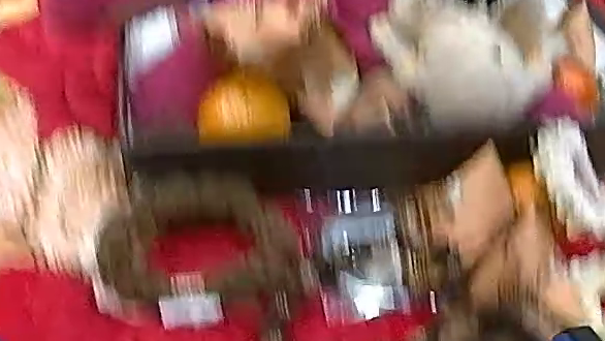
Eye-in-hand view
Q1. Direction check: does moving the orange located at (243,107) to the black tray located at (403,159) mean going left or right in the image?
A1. right

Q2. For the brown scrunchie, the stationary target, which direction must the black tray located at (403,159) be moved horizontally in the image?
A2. left

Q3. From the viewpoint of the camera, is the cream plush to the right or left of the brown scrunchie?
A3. right

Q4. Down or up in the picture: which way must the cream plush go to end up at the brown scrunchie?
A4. down

